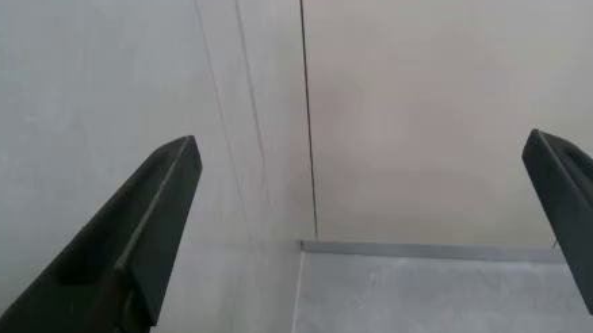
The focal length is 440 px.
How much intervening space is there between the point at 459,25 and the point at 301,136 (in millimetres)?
252

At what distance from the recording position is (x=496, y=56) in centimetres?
52.0

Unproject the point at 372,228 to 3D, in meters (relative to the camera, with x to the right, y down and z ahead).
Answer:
(0.134, 0.107, 0.760)

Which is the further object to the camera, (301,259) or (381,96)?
(301,259)

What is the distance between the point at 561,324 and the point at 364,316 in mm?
341

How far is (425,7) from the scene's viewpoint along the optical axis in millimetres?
488

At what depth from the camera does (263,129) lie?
0.505 m

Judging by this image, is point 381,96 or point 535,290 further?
point 535,290

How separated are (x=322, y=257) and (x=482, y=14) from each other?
52.6cm

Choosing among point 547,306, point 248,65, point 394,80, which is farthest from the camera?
point 547,306

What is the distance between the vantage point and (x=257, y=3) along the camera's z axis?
17.83 inches

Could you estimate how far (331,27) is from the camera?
51.4cm

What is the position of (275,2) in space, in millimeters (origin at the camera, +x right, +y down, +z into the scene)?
(-23, -183, 497)

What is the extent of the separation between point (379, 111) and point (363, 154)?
81 mm

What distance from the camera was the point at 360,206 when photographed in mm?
721

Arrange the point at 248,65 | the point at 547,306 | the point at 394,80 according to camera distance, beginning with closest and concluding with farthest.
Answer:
the point at 248,65 < the point at 394,80 < the point at 547,306

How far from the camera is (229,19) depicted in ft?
1.235

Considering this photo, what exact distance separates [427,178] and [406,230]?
134 mm

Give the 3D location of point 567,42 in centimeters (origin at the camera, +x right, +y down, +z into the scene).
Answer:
(32.3, -14.8, 50.0)

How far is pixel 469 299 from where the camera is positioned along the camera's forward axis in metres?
0.772

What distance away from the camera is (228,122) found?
1.273 feet
